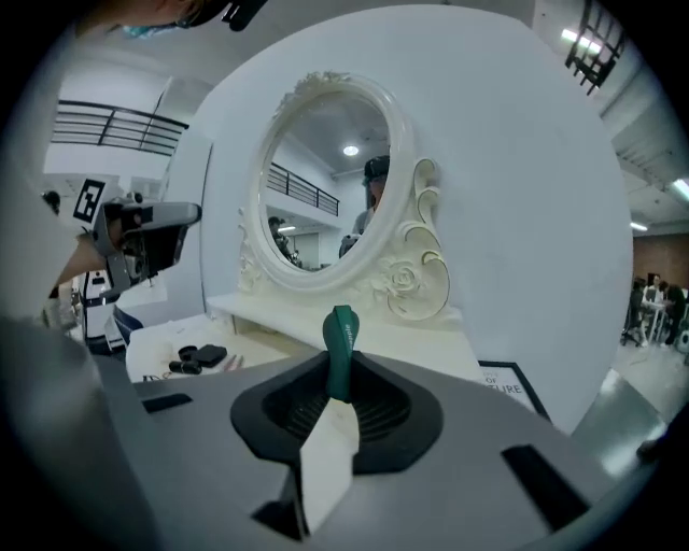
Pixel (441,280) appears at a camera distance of 26.2 cm.
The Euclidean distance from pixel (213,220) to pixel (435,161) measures 104.1 cm.
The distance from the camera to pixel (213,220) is 74.6 cm.
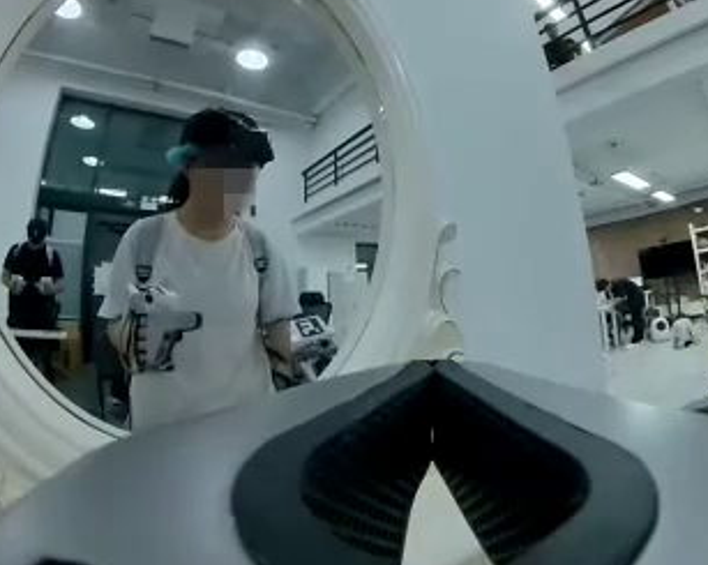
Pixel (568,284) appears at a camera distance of 74.1 cm.
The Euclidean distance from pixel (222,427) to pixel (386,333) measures 31.1 cm.
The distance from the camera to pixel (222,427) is 8.2 cm.
